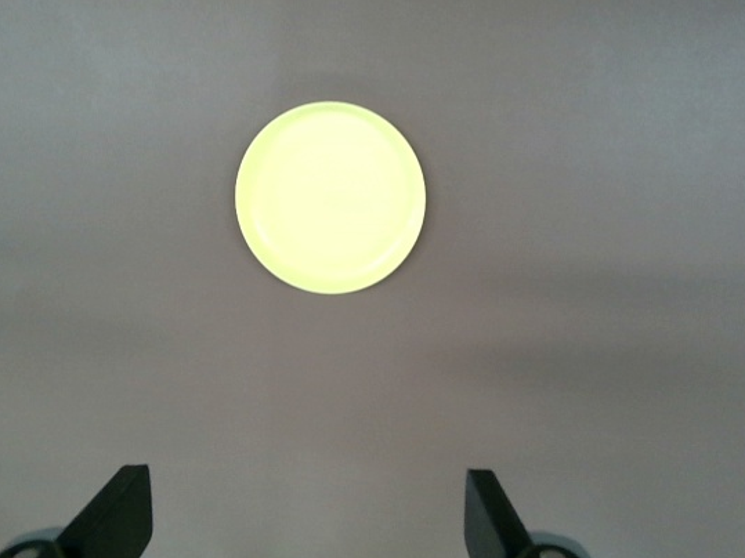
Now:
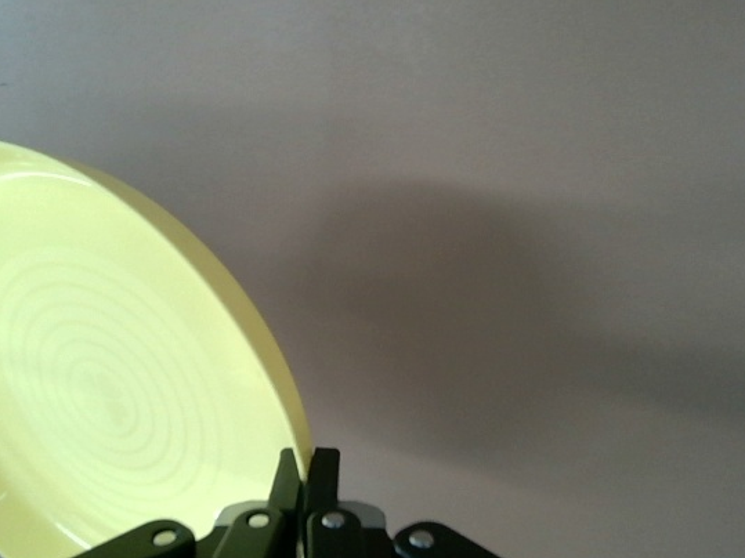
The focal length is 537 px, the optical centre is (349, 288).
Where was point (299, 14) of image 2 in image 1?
[258, 23]
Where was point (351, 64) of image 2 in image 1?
[294, 53]
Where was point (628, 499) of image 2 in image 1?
[485, 312]
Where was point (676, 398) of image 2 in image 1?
[500, 239]
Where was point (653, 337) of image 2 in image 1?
[483, 203]
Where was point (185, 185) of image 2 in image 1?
[170, 142]
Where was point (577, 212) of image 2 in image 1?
[434, 134]
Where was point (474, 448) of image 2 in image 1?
[391, 302]
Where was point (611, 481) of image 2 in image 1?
[474, 303]
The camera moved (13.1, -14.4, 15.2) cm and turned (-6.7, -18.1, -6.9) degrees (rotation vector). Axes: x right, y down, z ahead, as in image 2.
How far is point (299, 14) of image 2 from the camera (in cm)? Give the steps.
In image 1: (258, 23)
Lens distortion: small
With the camera's turn undone = (258, 23) rotated by (6.7, 18.1, 6.9) degrees = (468, -62)
Parallax in x = 468 - 299 = 169 px
Pixels from centre = 468 - 349 = 119 px
Depth = (focal length * move right - pixels from centre * move ahead) / parallax = (537 * 13.1 - 119 * 15.2) / 169 = (7034.7 - 1808.8) / 169 = 5225.9 / 169 = 30.9 cm
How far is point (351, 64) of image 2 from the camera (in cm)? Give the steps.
In image 1: (294, 53)
Lens distortion: small
With the camera's turn undone = (294, 53) rotated by (6.7, 18.1, 6.9) degrees = (503, -29)
Parallax in x = 503 - 351 = 152 px
Pixels from centre = 503 - 349 = 154 px
Depth = (focal length * move right - pixels from centre * move ahead) / parallax = (537 * 13.1 - 154 * 15.2) / 152 = (7034.7 - 2340.8) / 152 = 4693.9 / 152 = 30.9 cm
